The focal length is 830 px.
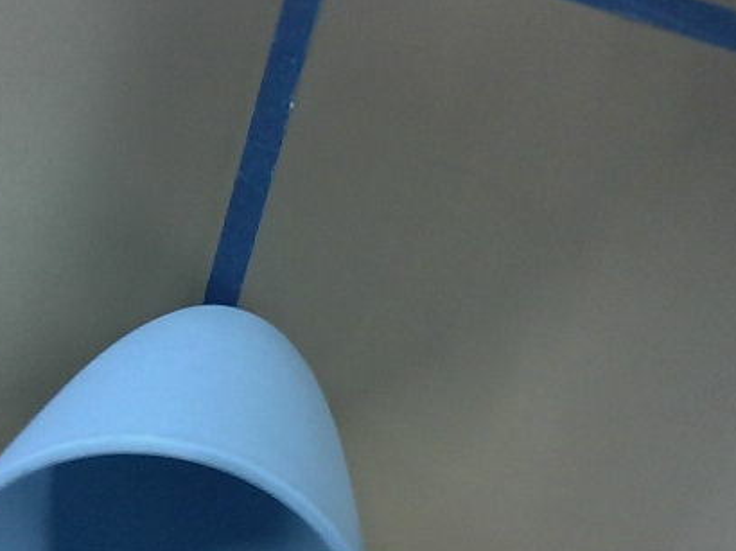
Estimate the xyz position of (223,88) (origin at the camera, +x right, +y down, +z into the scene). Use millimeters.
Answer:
(-39, -51, 226)

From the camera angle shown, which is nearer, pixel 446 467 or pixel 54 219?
pixel 54 219

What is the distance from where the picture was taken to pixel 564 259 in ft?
0.812

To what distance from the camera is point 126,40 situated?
0.724 feet

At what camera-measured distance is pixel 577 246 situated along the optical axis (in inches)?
9.72

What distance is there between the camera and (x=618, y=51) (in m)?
0.236

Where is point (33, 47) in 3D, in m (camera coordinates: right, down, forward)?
(-0.089, -0.061, 0.218)

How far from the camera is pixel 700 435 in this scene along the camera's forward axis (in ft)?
0.869

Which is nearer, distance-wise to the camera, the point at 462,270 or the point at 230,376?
the point at 230,376

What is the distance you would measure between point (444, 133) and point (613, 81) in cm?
4.8

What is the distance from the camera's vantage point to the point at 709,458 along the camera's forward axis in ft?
0.876

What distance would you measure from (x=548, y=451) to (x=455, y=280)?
0.207 ft

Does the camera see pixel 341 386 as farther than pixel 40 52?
Yes

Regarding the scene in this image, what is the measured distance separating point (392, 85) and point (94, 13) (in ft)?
0.269

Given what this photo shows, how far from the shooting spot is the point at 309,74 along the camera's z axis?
0.228m

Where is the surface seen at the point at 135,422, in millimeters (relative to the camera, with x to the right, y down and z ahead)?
(-39, 25, 136)

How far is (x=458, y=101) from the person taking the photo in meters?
0.234

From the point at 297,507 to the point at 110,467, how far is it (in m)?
0.106

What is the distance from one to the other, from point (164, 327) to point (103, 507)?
0.052 meters

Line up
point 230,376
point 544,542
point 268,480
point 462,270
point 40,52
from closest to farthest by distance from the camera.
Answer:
point 268,480 → point 230,376 → point 40,52 → point 462,270 → point 544,542

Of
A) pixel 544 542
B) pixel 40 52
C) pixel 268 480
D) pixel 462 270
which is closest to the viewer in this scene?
pixel 268 480

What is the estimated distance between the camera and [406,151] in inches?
9.27

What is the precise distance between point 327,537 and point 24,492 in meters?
0.077
